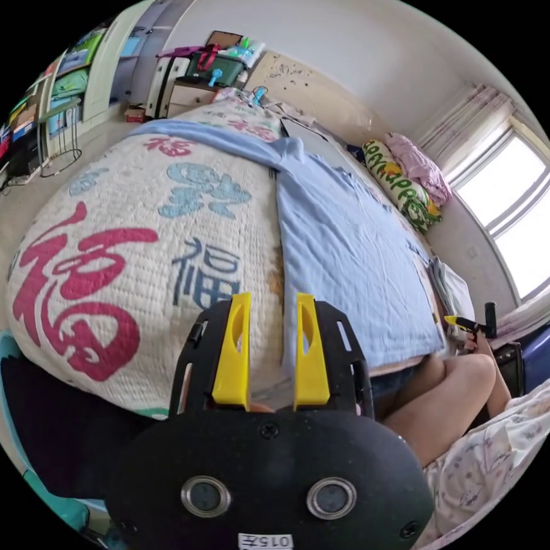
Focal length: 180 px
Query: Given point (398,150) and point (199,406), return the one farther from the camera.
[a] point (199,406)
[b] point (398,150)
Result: b
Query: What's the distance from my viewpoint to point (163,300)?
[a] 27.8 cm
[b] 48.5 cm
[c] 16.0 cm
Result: c
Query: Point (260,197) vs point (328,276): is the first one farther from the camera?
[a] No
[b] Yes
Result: b
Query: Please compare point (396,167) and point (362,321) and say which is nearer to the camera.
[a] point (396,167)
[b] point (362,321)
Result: b
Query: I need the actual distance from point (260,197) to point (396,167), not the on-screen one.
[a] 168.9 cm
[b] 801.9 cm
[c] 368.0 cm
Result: a
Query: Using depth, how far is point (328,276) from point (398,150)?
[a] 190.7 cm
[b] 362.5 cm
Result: a
